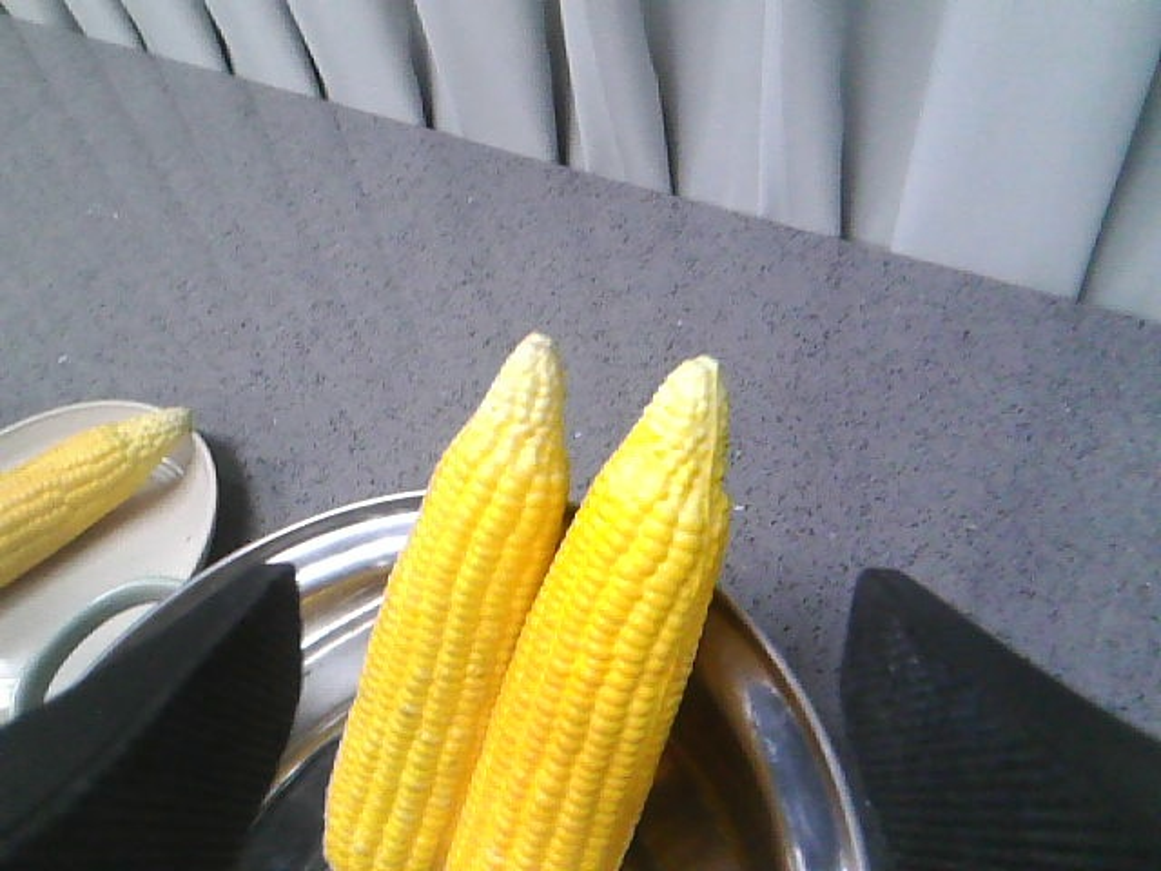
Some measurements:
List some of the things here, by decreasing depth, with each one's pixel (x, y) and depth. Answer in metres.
white plate: [165, 528], 0.463 m
metal pot: [750, 777], 0.233 m

